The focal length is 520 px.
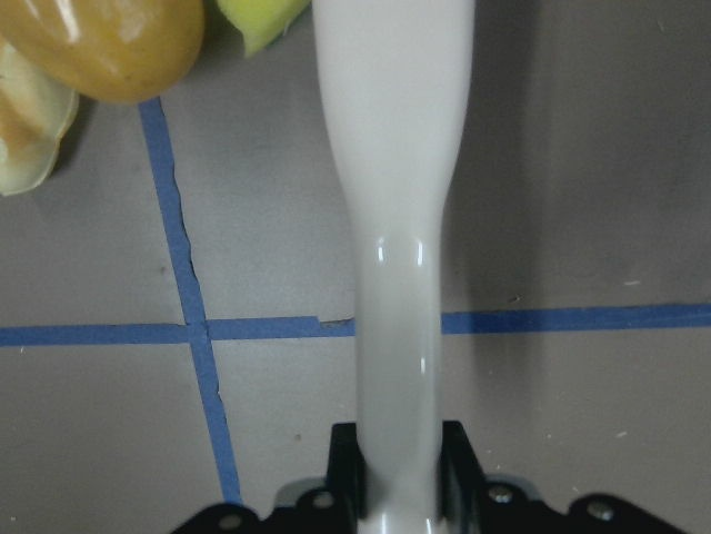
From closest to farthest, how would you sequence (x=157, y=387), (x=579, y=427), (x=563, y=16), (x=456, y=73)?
(x=456, y=73) → (x=563, y=16) → (x=579, y=427) → (x=157, y=387)

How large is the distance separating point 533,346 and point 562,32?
11.7 cm

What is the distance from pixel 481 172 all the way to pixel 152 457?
0.21 m

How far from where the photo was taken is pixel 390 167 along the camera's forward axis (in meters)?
0.13

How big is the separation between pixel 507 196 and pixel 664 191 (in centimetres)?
5.5

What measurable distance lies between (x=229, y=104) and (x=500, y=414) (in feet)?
0.55

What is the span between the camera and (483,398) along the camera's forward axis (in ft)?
0.73

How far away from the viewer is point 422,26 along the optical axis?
127 mm

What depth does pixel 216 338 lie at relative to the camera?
0.746ft

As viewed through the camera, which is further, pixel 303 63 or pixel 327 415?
pixel 327 415

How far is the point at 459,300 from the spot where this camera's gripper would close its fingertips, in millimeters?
71

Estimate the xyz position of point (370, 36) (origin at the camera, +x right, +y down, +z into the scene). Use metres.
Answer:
(0.003, -0.057, 0.126)

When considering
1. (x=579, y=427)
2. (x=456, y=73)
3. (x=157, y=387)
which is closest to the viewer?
(x=456, y=73)

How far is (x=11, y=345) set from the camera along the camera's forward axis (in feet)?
0.80

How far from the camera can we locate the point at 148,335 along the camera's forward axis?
9.10 inches

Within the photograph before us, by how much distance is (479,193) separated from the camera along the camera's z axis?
192mm

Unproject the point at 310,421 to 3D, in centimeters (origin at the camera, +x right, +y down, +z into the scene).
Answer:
(-2.1, 6.9, 23.6)

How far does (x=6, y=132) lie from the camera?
181 mm

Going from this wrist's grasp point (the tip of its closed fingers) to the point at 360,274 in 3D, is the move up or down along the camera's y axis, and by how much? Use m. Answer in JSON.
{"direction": "up", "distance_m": 0.056}

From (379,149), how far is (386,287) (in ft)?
0.12

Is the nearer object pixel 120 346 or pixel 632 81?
pixel 632 81

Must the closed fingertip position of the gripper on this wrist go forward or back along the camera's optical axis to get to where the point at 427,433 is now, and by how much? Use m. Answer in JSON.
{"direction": "back", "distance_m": 0.022}

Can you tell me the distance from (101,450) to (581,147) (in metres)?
0.26

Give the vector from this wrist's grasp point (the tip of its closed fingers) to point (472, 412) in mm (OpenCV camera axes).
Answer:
(38, 4, 64)

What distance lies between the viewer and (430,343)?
0.14 metres

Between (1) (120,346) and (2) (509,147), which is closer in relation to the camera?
(2) (509,147)

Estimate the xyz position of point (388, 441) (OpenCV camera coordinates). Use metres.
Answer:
(0.008, 0.046, 0.137)
